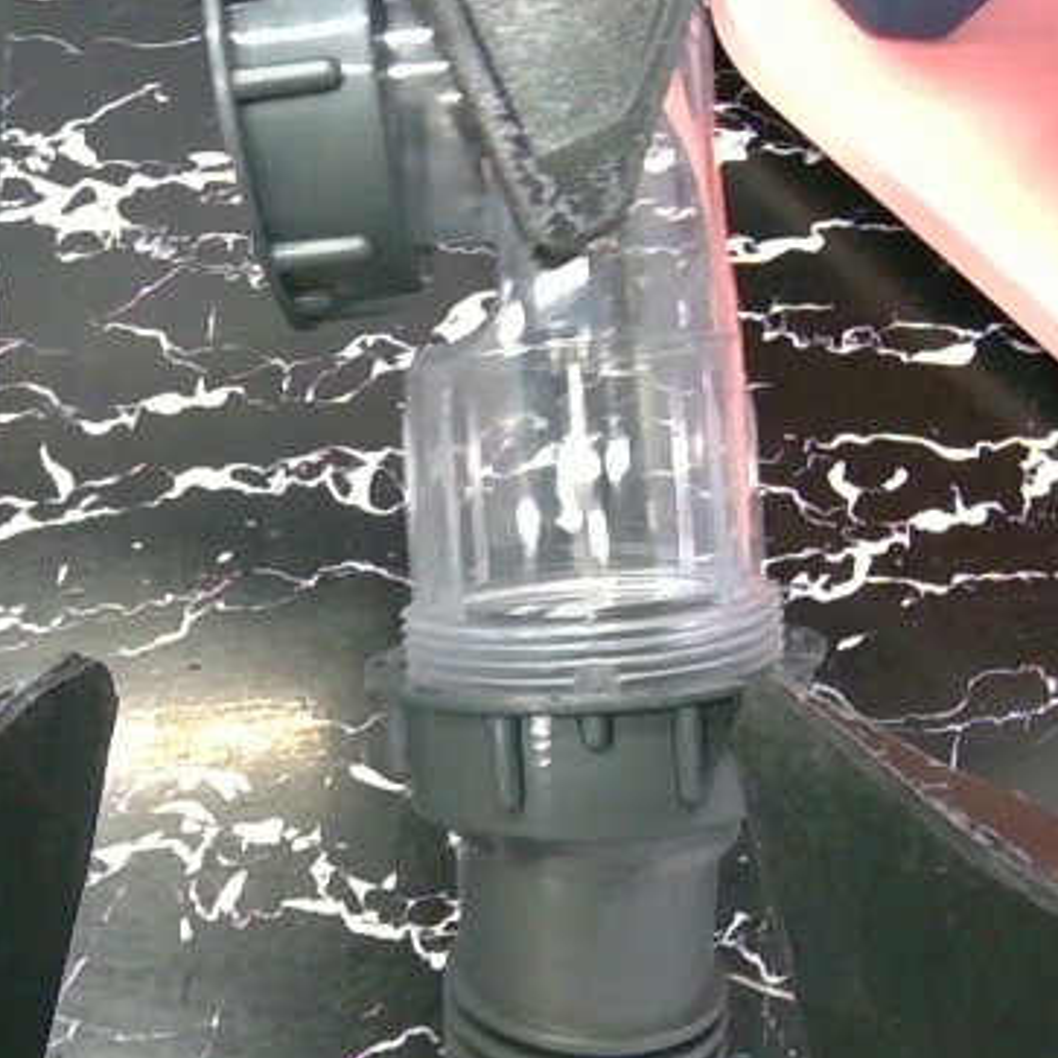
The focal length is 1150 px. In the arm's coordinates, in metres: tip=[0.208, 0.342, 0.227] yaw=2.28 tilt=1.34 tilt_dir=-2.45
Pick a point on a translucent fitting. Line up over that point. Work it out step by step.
Translucent fitting: pixel (581, 432)
Going straight down, the gripper lands at: (403, 729)
Error right in the image ≈ 0.023 m
Error up in the image ≈ 0.033 m
Image right, in the arm's axes = (cos(yaw), sin(yaw)) = (cos(2.28), sin(2.28)) = (-0.651, 0.759)
Image up, in the arm's axes = (-sin(yaw), cos(yaw)) = (-0.759, -0.651)
Move = error right × image right + error up × image up = 0.023 × (-0.651, 0.759) + 0.033 × (-0.759, -0.651) = (-0.040, -0.004) m
New position = tip + move = (0.208, 0.342) + (-0.040, -0.004) = (0.168, 0.338) m
Distance to move = √((-0.040)² + (-0.004)²) = 0.040 m
Lined up before the move (within 0.02 m)? 0.040 ≥ 0.02, so no
